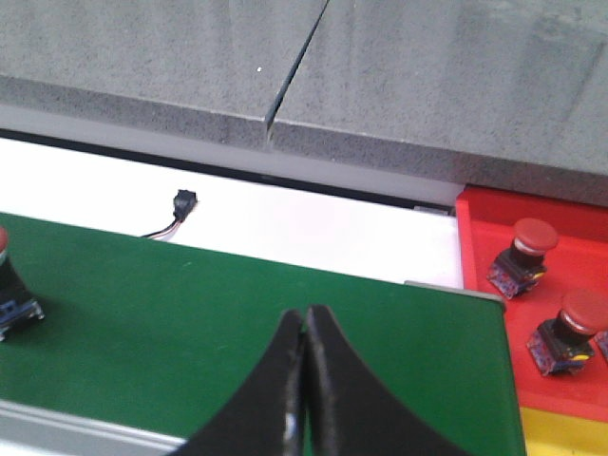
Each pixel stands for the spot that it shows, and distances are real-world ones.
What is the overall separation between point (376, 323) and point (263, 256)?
166 millimetres

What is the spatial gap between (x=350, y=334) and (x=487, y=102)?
1.166 ft

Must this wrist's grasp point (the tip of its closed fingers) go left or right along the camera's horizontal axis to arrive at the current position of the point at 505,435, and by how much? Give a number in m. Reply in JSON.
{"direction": "right", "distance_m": 0.123}

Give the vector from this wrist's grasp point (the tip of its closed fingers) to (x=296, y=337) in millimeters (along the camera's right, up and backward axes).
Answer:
(-4, 7, 19)

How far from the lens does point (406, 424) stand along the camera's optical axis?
0.067m

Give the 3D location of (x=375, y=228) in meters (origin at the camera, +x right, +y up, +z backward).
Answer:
(0.082, -0.013, -0.514)

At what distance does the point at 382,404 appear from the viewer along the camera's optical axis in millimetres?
73

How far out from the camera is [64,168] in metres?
0.553

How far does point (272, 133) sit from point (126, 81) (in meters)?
0.174

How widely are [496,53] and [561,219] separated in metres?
0.272

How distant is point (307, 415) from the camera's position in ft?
0.339

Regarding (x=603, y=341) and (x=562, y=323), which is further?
(x=603, y=341)

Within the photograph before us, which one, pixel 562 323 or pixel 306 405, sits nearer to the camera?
pixel 306 405

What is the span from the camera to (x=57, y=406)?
0.282 metres

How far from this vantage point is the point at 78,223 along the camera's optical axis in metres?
0.490

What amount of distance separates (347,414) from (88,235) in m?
0.361

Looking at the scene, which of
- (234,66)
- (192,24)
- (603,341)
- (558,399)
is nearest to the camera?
(558,399)

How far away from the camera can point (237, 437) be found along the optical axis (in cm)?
6.5

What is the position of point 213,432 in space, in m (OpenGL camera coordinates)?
(-0.012, -0.030, -0.066)

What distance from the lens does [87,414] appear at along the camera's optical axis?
0.280 metres

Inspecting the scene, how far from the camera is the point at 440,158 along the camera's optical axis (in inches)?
18.80

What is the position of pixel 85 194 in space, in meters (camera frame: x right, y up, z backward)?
(-0.239, 0.025, -0.523)

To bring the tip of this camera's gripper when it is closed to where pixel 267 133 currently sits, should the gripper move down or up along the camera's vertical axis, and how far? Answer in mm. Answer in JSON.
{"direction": "up", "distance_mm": 120}

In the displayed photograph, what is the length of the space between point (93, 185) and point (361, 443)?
0.535m

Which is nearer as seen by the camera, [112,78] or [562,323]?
[562,323]

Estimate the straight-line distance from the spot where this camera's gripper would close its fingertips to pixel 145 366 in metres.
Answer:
0.225

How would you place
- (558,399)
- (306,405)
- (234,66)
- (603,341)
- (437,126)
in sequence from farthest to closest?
1. (234,66)
2. (437,126)
3. (603,341)
4. (558,399)
5. (306,405)
